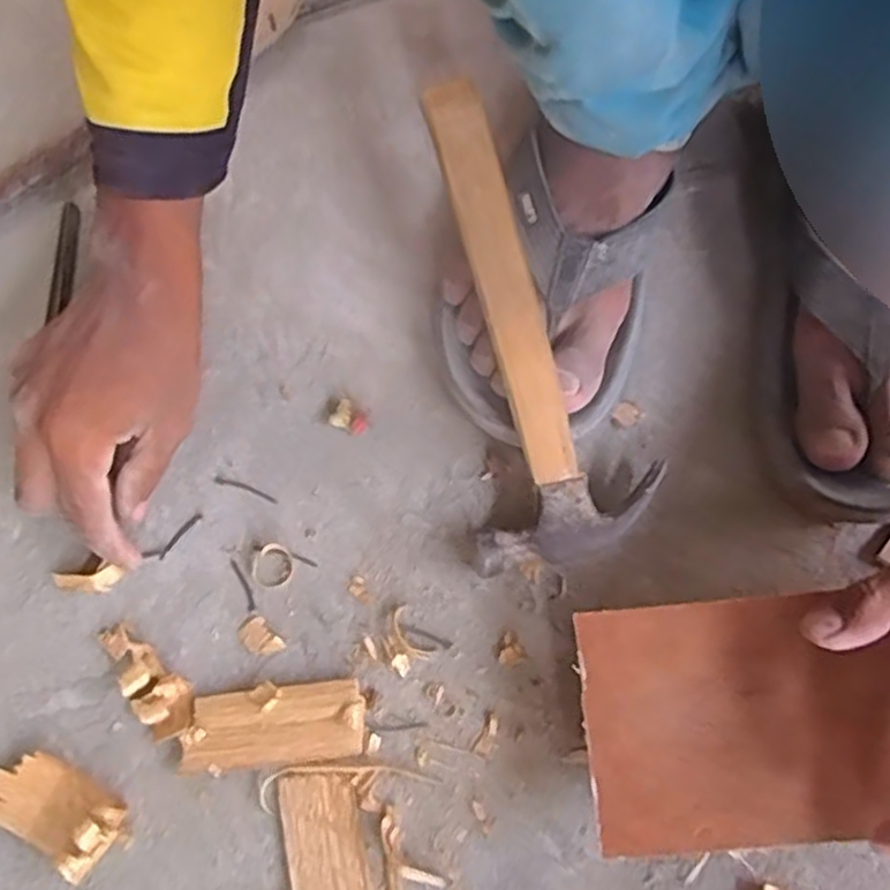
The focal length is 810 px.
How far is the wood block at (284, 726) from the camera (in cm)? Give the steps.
Endpoints: (180, 737), (365, 720)
True span: about 8.9 cm
Span in the image = sqrt((365 - 180)^2 + (737 - 720)^2) = 186 px
Depth = focal length * true span / span in the image = 810 * 8.9 / 186 = 38.8 cm
